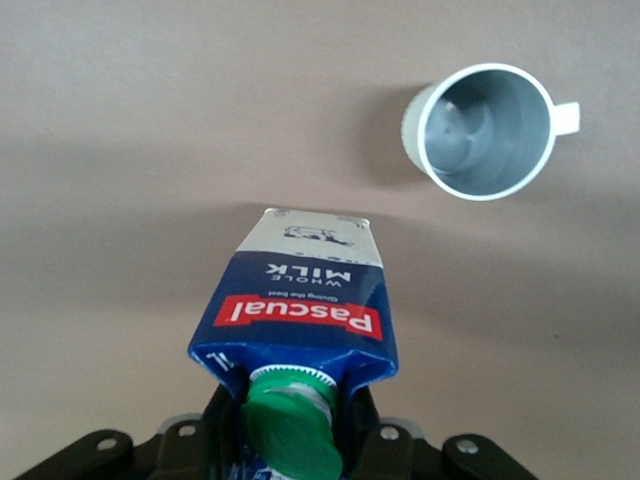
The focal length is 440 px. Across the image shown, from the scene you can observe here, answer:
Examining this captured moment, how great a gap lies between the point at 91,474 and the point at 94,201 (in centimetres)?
33.7

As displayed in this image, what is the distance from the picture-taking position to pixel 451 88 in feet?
1.11

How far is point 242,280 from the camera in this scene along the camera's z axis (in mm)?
174

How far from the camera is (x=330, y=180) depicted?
37.3cm

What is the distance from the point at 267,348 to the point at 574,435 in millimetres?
441

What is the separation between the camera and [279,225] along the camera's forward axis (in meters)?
0.27

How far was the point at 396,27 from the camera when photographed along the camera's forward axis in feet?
1.11

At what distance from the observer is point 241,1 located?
33.8cm

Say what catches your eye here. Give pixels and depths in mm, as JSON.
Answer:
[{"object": "green cap", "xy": [294, 432], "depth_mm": 124}]

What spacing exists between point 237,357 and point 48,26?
354 millimetres

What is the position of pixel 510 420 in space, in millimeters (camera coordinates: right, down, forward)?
(192, 182, 431)

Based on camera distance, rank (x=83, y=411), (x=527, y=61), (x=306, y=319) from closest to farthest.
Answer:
(x=306, y=319) → (x=527, y=61) → (x=83, y=411)

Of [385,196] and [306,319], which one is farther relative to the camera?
[385,196]

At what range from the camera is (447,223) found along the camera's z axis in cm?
37.9

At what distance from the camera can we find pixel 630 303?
391mm

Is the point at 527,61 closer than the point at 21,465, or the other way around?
the point at 527,61

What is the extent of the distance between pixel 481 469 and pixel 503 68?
9.00 inches

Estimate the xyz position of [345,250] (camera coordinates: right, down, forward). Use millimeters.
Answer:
(13, 6, 226)
